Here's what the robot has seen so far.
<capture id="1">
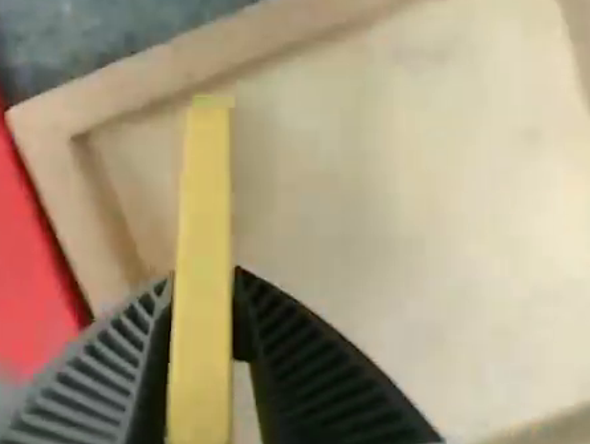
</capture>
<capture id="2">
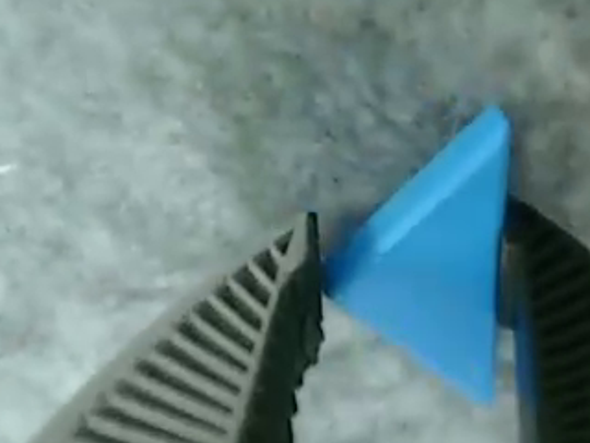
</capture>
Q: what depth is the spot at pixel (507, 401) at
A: 134 millimetres.
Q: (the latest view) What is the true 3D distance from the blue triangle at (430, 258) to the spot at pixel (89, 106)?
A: 50 millimetres.
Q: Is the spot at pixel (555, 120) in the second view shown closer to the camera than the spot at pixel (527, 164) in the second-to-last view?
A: Yes.
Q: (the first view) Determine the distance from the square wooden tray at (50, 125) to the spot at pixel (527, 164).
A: 100 millimetres.
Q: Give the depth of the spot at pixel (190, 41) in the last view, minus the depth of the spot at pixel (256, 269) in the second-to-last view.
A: -23 millimetres.
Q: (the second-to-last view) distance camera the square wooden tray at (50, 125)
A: 116 millimetres.
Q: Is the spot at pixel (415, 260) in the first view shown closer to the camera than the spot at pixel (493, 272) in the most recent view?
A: No.
